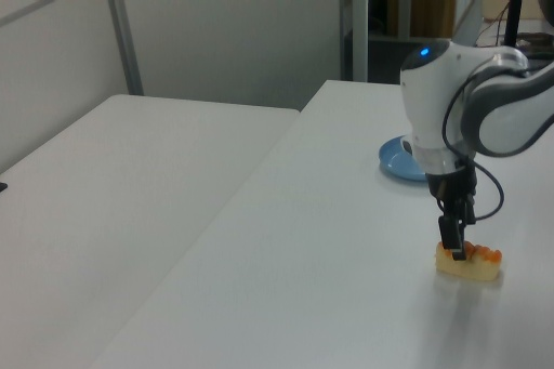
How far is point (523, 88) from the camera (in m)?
0.813
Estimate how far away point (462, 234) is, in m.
1.052
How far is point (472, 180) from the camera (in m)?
1.014
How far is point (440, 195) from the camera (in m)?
1.026
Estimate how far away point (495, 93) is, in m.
0.825
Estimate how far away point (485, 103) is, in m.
0.830
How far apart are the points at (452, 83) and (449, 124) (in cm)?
6.0
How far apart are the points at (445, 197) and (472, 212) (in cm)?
12.6
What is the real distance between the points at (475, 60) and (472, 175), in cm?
18.5
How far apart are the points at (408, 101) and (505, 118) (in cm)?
15.8
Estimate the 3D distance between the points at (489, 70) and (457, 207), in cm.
23.0
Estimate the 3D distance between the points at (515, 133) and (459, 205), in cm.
22.0
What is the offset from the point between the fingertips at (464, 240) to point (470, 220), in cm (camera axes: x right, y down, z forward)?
1.5, -3.6, 2.2
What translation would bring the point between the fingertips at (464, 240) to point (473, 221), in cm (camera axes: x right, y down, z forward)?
2.1, -3.4, 2.1
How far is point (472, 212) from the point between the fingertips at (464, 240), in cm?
5.1
